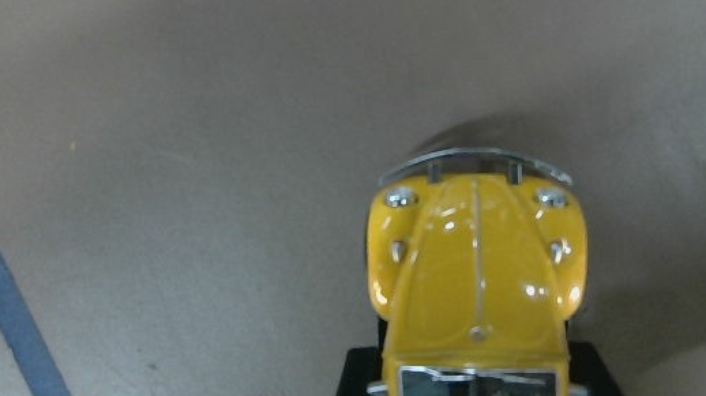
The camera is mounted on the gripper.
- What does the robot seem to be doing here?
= It seems to be lining up its gripper to pick up or move a toy car.
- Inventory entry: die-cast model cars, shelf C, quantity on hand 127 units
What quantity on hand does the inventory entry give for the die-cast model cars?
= 127 units
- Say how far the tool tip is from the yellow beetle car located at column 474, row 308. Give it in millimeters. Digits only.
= 48
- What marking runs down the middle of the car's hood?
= A thin silver trim line runs down the middle of the hood.
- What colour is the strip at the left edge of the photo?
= The strip is blue.
